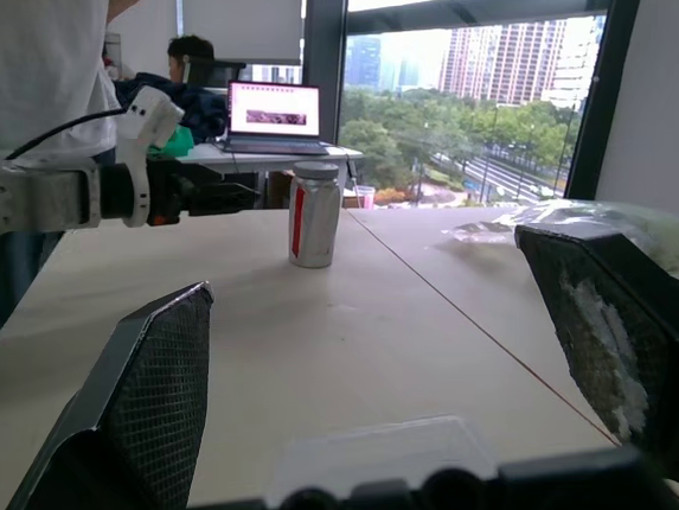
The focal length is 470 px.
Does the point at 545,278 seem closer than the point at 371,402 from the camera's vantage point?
Yes

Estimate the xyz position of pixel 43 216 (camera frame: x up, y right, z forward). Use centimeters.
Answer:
(2.9, -22.4, 34.3)

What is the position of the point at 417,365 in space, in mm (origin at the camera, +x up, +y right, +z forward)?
(-86, 60, 367)

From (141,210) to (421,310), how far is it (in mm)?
269

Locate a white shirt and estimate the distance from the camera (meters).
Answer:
(30, 50), 0.796 meters

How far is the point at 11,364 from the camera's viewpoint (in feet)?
1.025

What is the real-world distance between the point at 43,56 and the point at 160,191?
642 mm

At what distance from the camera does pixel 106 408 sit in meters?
0.061

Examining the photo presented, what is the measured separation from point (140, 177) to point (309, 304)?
0.187 meters

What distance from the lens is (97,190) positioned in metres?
0.357

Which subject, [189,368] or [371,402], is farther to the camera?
[371,402]

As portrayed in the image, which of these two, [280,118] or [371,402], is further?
[280,118]

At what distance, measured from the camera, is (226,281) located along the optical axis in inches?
18.11

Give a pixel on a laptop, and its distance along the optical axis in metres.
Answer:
[274, 116], 1.685 metres

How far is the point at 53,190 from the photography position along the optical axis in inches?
13.34

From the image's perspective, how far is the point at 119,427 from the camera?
6.2 cm

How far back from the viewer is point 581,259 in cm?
7.9

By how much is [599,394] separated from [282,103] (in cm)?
172.5

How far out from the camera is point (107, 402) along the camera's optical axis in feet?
0.202
